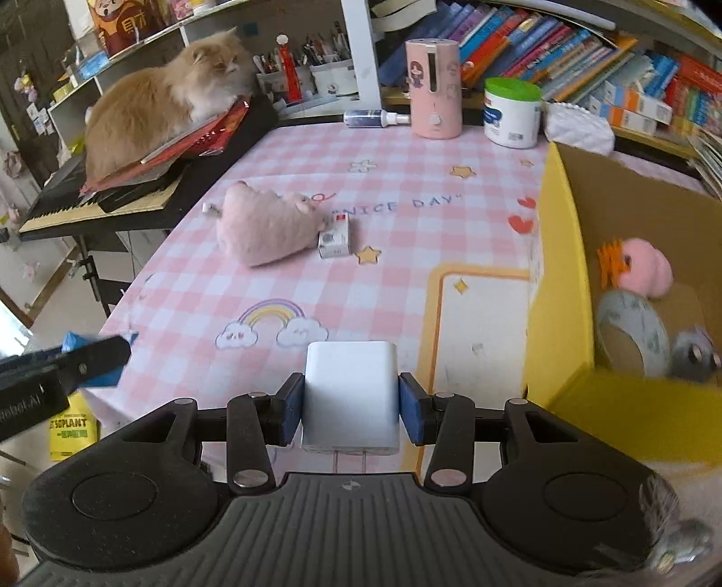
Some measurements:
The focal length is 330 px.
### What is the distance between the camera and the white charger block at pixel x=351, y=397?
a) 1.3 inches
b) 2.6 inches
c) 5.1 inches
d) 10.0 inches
c)

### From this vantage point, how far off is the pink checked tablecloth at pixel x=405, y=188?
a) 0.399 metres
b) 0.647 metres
a)

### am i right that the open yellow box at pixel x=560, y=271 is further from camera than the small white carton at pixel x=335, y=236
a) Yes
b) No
b)

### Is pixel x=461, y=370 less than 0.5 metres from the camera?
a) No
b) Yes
b)

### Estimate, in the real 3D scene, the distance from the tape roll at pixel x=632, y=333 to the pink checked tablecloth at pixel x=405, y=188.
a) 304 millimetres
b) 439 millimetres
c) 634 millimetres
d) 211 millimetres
a)

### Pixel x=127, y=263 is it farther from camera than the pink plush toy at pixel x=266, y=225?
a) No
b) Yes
b)

